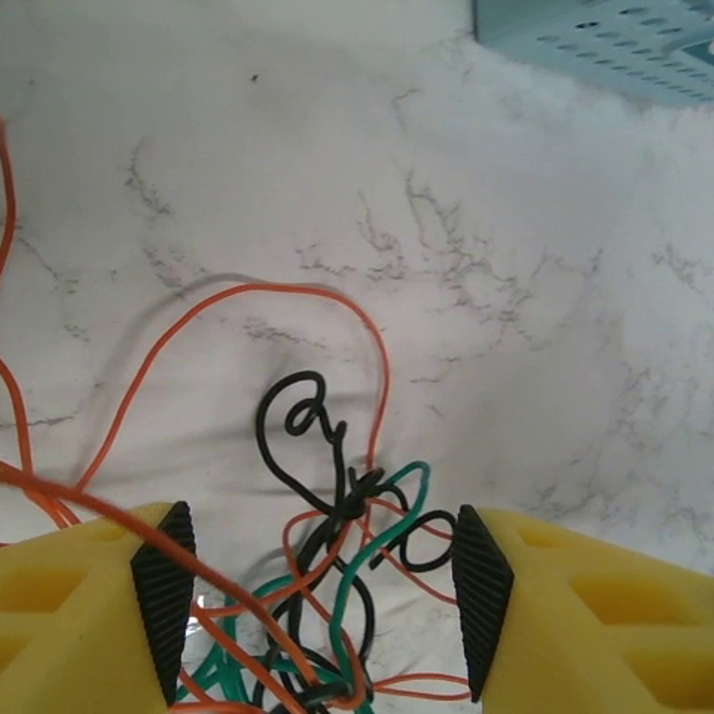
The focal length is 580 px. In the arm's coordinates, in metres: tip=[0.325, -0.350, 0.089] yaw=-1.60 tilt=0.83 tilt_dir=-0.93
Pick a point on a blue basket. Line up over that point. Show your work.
Blue basket: at (671, 52)
Where the gripper would land: (142, 458)
Error right in the picture ~ 0.190 m
Error up in the picture ~ 0.145 m
Picture right, in the arm's axes = (cos(yaw), sin(yaw)) = (cos(-1.60), sin(-1.60)) = (-0.029, -1.000)
Picture up, in the arm's axes = (-sin(yaw), cos(yaw)) = (1.000, -0.029)
Move = error right * picture right + error up * picture up = 0.190 * (-0.029, -1.000) + 0.145 * (1.000, -0.029) = (0.139, -0.194) m
Goal = tip + move = (0.325, -0.350) + (0.139, -0.194) = (0.464, -0.544) m
Length of the move = sqrt(0.139**2 + (-0.194)**2) = 0.239 m
Lined up to begin with (within 0.02 m)? 0.239 >= 0.02, so no
